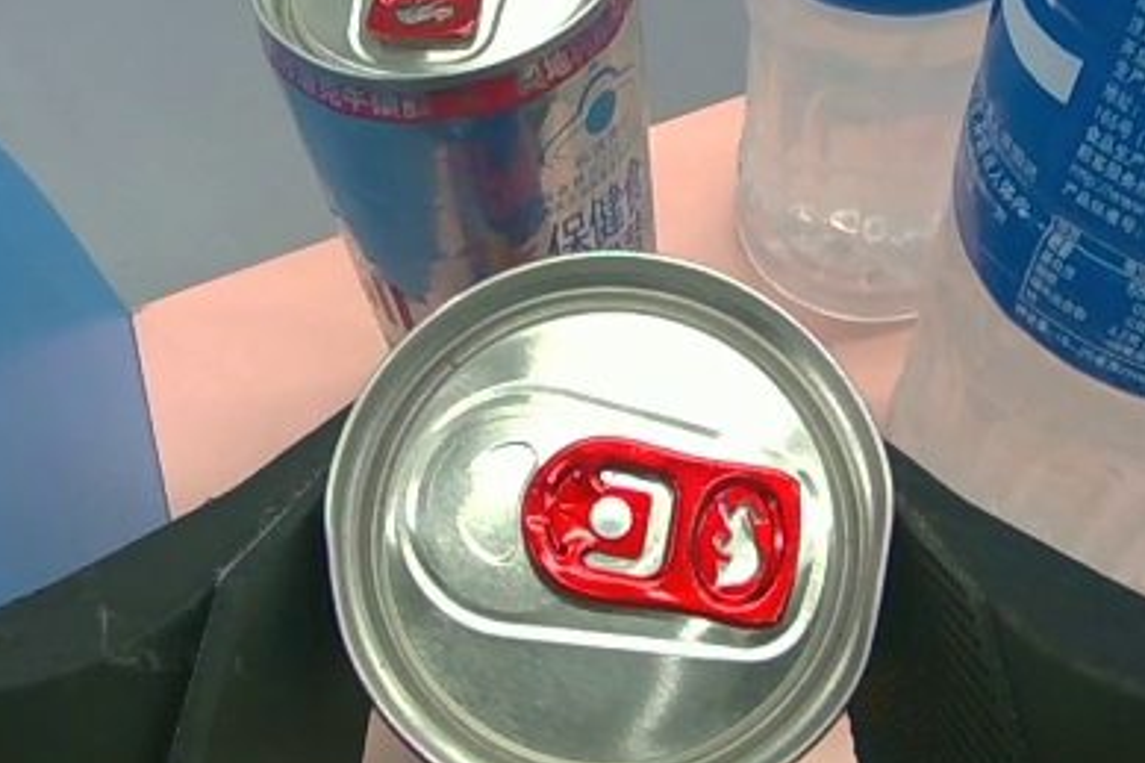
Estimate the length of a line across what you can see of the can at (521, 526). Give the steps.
Actual size ≈ 5.2 cm
Endpoints: (327, 494), (881, 586)
Size in the image = √((881 − 327)² + (586 − 494)²) = 562 px
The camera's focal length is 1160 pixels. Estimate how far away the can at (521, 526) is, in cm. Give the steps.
Depth = focal length × actual size / size in the image = 1160 × 5.2 / 562 = 10.7 cm
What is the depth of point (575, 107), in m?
0.150
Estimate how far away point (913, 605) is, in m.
0.097
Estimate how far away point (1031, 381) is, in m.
0.166
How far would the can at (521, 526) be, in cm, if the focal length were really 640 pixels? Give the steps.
Depth = focal length × actual size / size in the image = 640 × 5.2 / 562 = 5.9 cm
